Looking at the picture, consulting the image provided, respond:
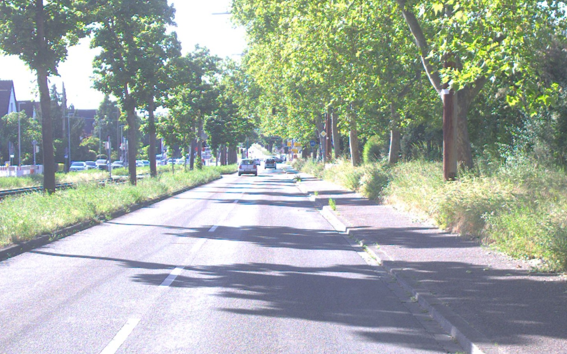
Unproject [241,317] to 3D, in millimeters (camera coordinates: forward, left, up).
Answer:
(12340, 389, -1289)

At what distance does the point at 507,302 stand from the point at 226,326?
2.84m

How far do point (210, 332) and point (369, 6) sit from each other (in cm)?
2611

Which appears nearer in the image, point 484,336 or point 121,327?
point 484,336

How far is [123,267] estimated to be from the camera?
59.1ft

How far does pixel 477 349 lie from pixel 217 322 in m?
2.65

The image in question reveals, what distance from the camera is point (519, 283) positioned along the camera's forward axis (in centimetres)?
1450

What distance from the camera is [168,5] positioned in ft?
172

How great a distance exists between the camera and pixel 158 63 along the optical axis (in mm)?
51084

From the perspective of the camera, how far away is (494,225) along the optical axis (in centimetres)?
2202

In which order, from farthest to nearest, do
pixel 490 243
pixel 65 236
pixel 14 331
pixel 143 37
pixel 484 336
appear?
pixel 143 37, pixel 65 236, pixel 490 243, pixel 14 331, pixel 484 336

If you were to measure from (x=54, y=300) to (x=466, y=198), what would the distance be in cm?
1243

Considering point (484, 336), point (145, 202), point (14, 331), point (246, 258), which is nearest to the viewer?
point (484, 336)

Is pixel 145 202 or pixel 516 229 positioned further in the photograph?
pixel 145 202

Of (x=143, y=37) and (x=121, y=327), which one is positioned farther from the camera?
(x=143, y=37)

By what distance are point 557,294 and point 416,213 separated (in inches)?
678

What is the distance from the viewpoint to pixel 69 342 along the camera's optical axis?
10.7 metres

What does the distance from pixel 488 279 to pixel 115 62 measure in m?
37.9

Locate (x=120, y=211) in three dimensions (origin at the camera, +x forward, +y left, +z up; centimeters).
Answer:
(3309, 401, -83)

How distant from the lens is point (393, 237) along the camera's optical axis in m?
22.9

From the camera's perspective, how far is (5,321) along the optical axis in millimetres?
12255

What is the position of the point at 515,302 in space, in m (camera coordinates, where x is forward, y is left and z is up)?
(12.70, -2.20, -1.18)

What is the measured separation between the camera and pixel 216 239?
2364cm
